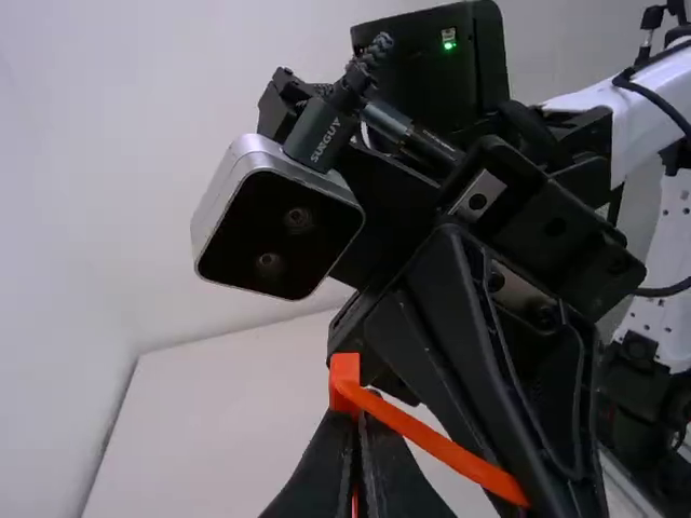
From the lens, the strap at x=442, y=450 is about 0.082m away.
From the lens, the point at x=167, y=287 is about 0.876m away.
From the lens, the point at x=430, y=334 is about 0.120m away.
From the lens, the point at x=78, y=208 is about 0.762m away.
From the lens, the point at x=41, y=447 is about 0.548m away.
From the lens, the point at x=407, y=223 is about 0.153m away.
